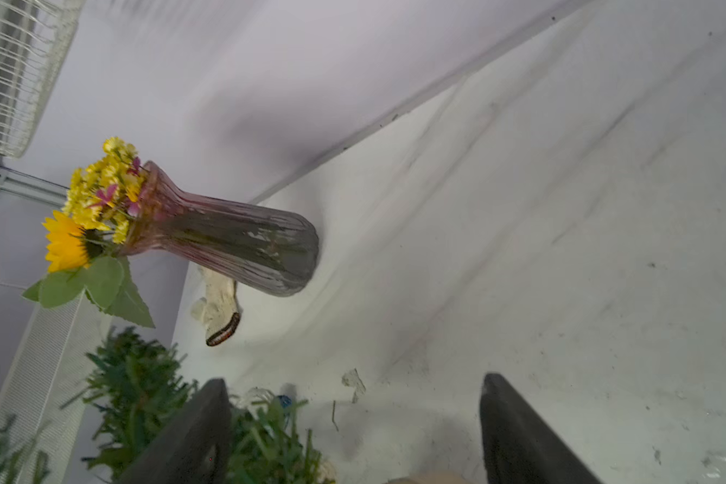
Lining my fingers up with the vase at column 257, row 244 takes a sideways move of 112 millimetres to the left.
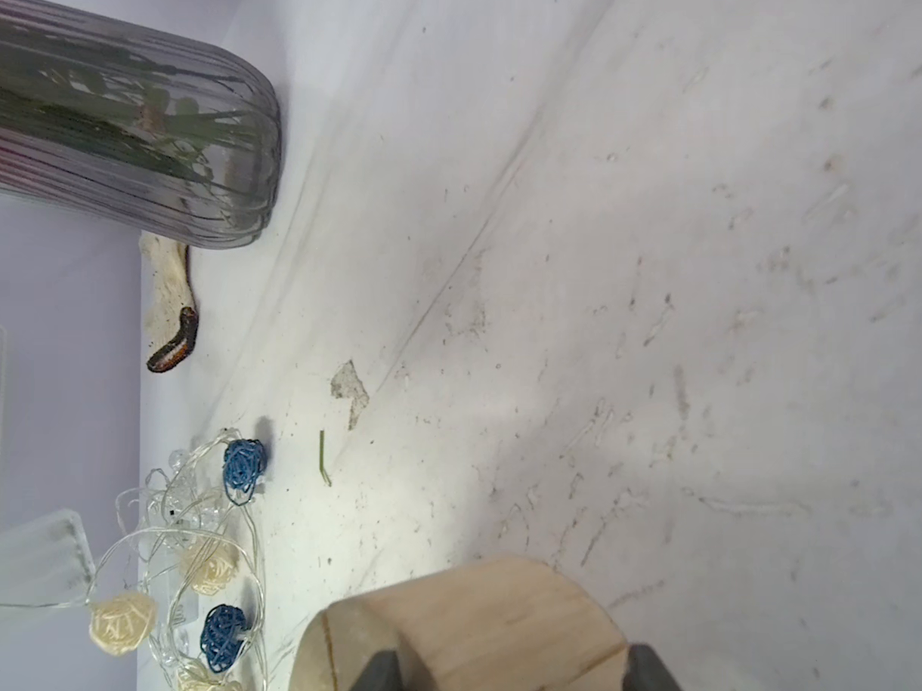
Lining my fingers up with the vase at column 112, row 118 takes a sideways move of 190 millimetres to the left.
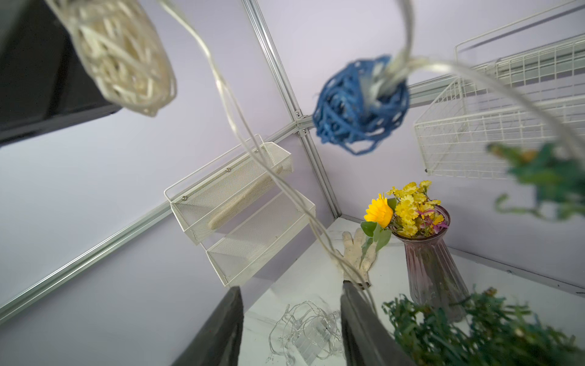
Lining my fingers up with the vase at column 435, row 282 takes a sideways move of 273 millimetres to the right.
